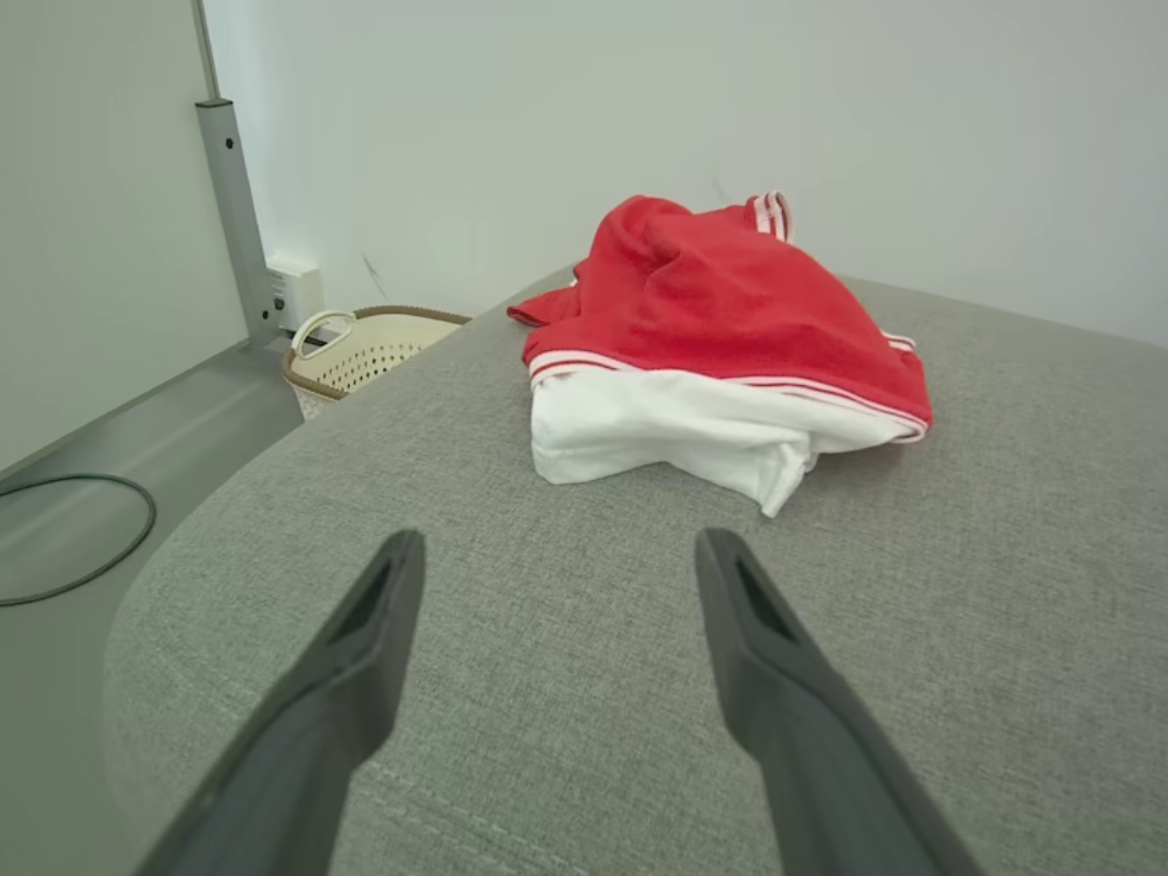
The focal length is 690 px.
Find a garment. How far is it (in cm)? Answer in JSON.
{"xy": [712, 315], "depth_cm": 28.4}
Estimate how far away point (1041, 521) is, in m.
0.248
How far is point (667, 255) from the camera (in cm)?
30.0
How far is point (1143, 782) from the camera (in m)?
0.180
